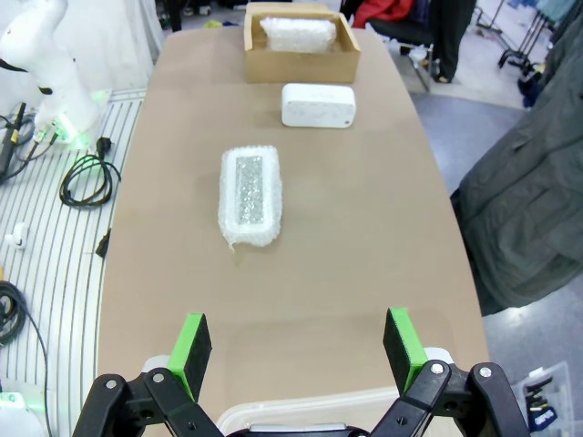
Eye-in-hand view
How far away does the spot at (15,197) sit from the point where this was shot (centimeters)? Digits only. 66.2
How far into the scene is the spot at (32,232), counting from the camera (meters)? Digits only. 0.621
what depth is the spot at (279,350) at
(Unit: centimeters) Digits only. 43.1
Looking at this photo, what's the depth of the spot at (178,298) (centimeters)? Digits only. 45.6
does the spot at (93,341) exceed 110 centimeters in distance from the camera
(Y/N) N.
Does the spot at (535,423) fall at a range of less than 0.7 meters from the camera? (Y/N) N.
